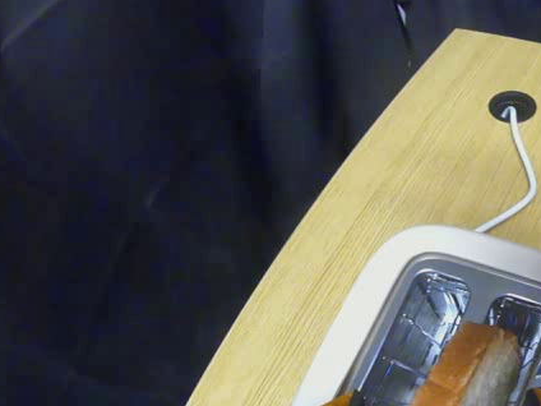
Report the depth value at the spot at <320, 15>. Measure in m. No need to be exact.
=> 0.71 m
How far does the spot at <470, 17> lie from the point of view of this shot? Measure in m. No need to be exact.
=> 0.69 m
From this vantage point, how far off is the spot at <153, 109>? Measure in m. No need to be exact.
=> 0.66 m
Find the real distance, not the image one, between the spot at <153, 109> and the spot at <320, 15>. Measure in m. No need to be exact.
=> 0.35 m
